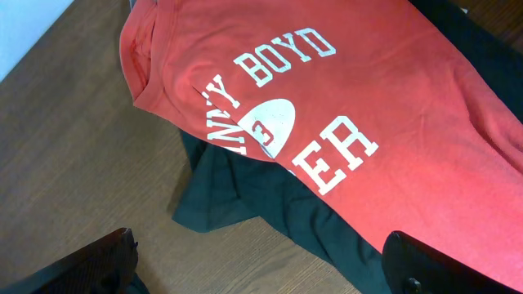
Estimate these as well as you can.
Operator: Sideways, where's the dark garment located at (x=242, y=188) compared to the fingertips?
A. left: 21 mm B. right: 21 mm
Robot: A
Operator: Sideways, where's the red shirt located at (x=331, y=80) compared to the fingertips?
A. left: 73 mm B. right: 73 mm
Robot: B
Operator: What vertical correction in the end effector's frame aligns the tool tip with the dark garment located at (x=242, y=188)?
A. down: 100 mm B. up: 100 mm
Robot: A
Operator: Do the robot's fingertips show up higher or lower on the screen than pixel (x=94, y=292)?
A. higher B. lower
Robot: A
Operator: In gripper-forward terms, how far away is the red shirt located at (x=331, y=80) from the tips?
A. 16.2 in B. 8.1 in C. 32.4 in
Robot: B
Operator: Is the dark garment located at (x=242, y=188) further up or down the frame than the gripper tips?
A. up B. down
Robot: A
